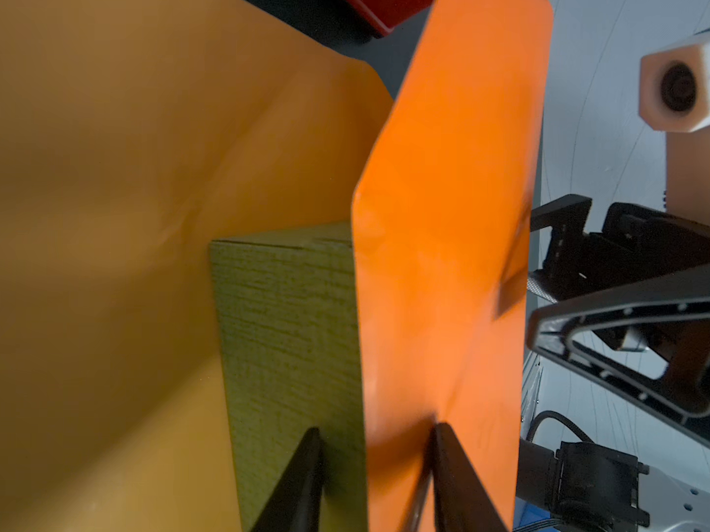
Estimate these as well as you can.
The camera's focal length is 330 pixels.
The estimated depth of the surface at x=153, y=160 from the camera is 0.099 meters.
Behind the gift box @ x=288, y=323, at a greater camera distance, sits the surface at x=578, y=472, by 0.272 meters.
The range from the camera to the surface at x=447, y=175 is 0.070 meters.
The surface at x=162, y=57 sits 0.098 meters from the camera.
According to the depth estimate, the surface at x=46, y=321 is 0.085 meters from the camera.
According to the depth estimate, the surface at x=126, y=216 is 0.095 meters from the camera.
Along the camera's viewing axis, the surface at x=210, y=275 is 0.115 meters out.
